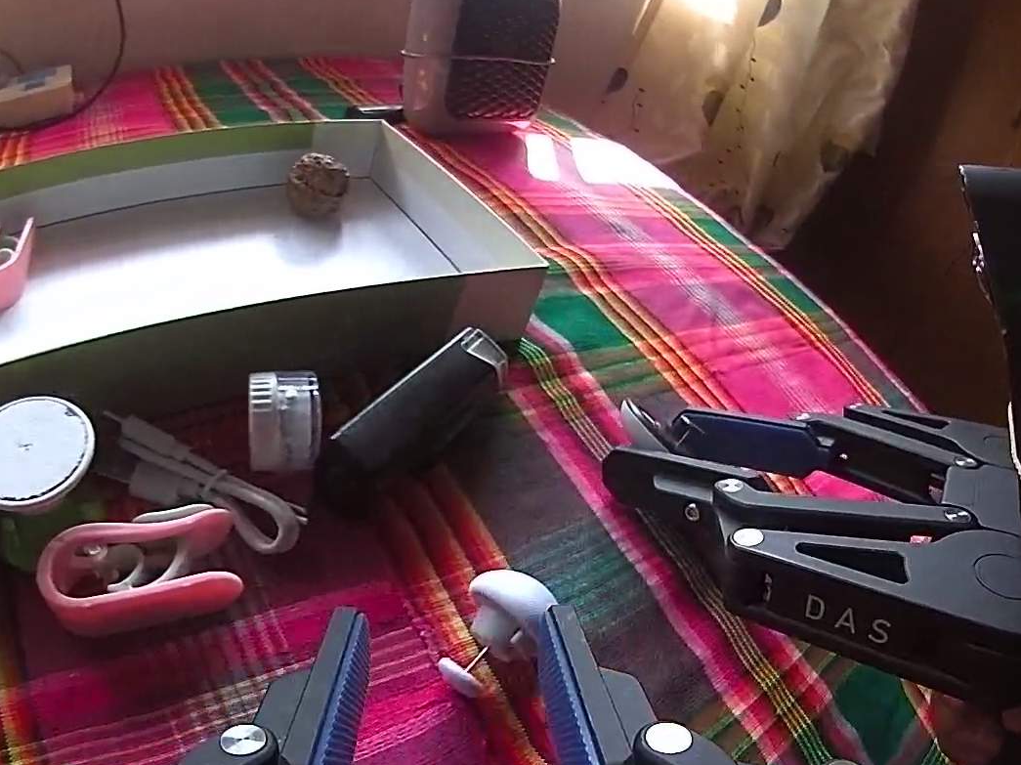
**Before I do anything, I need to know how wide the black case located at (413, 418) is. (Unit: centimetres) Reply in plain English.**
Measured across, the black case located at (413, 418) comes to 2.2 cm.

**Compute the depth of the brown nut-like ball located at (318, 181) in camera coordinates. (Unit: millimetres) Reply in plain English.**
From where the picture was taken, the brown nut-like ball located at (318, 181) is about 238 mm away.

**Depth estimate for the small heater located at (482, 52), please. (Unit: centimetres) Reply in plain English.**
The depth of the small heater located at (482, 52) is 32.0 cm.

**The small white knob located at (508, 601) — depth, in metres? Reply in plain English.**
In this image, the depth of the small white knob located at (508, 601) is roughly 0.130 m.

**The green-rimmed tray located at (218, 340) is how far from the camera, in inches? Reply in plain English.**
The distance between the lens and the green-rimmed tray located at (218, 340) is 6.1 in.

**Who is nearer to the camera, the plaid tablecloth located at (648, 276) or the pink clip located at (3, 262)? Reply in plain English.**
Of the plaid tablecloth located at (648, 276) and the pink clip located at (3, 262), nearest the camera position is the pink clip.

